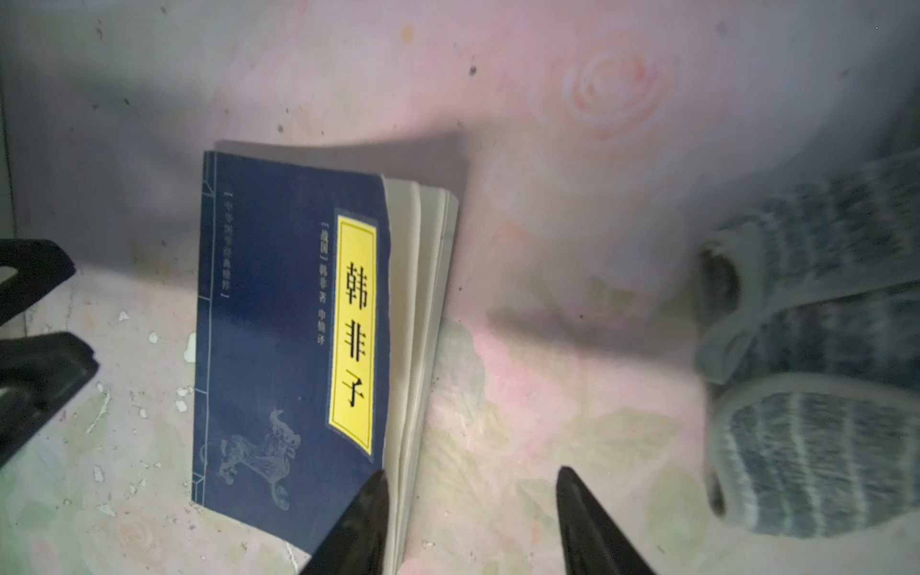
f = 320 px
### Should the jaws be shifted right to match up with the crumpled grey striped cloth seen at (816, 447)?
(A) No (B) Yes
B

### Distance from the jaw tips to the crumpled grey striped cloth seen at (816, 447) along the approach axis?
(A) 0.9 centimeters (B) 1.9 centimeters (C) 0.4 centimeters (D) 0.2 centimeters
B

